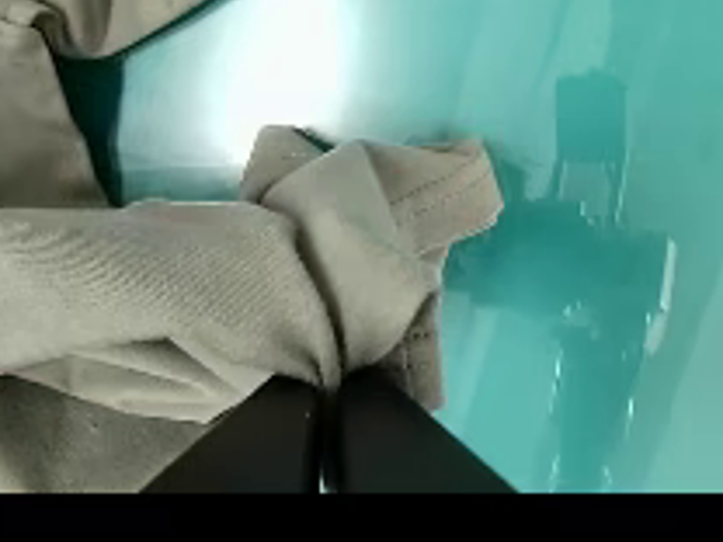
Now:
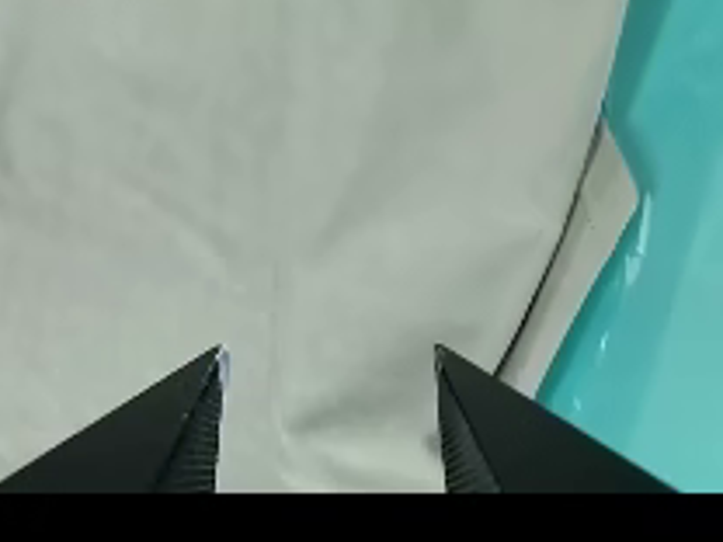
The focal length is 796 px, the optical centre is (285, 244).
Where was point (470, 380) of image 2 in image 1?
on the gripper
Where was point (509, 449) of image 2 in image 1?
on the gripper
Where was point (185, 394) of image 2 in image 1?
on the gripper
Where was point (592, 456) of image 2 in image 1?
on the gripper
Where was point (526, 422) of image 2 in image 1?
on the gripper
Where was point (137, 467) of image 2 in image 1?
on the gripper
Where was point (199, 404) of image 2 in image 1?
on the gripper
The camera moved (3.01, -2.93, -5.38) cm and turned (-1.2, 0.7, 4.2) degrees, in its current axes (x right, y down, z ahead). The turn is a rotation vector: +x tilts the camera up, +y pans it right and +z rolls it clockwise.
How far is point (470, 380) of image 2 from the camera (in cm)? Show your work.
In image 1: it moves with the camera, so can't triangulate
Estimated depth ≈ 14.8 cm
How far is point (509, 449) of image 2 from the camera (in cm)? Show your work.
In image 1: it moves with the camera, so can't triangulate
Estimated depth ≈ 12.1 cm
